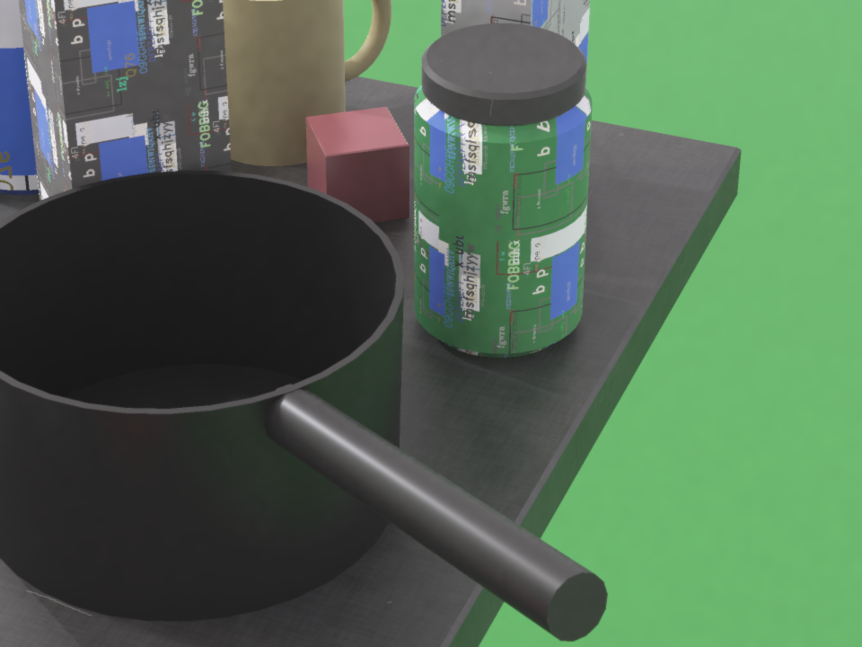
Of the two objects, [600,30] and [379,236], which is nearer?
[379,236]

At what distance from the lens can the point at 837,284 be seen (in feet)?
8.27

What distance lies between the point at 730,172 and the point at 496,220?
0.23 metres

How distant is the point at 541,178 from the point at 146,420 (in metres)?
0.22

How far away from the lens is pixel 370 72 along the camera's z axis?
2956 millimetres

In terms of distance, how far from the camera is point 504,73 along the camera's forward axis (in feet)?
2.98

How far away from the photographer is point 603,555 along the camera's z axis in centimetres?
211.5

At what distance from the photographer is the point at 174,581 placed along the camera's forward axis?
80.8cm

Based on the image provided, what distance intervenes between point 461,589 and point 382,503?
0.422 ft

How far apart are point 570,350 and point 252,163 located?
8.70 inches

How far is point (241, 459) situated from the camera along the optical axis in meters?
0.78

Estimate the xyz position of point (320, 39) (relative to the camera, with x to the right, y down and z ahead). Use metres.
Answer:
(-0.053, -0.137, 1.077)

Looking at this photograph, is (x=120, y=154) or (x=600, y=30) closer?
(x=120, y=154)

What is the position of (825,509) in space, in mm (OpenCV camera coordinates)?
(384, 181, 2175)

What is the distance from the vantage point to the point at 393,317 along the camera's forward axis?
2.676ft

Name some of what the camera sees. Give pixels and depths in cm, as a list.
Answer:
- pot (234,473): 78.5 cm

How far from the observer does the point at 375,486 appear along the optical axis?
71.9 centimetres

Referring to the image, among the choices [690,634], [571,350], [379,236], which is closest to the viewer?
[379,236]
